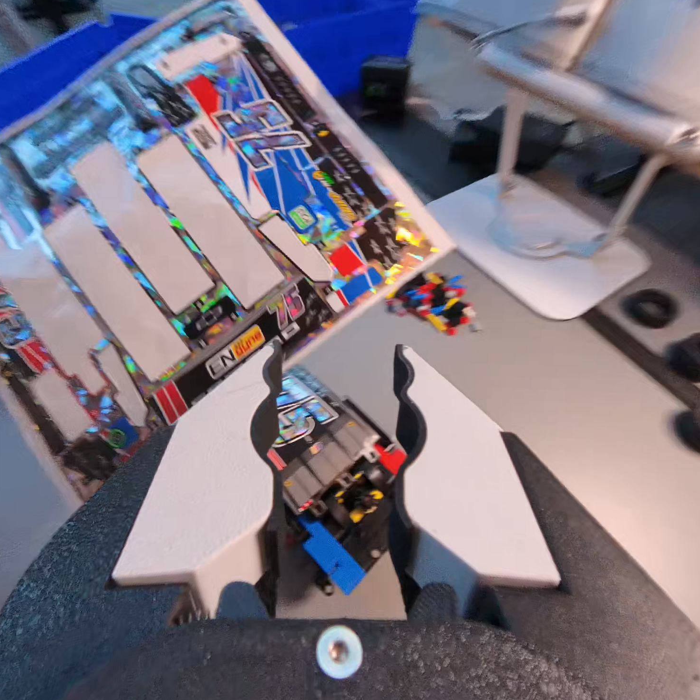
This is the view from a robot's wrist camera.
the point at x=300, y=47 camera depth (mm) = 589
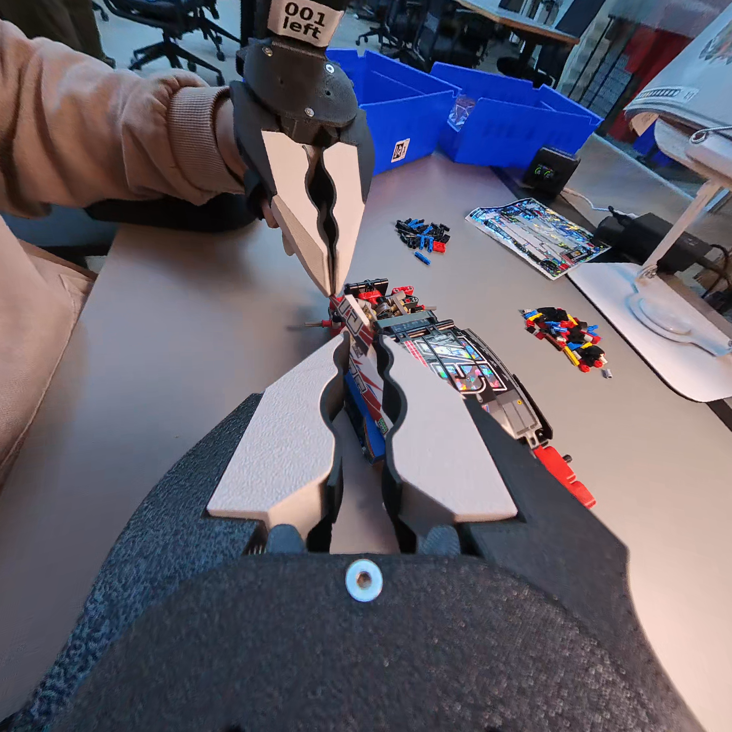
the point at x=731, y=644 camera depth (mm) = 193
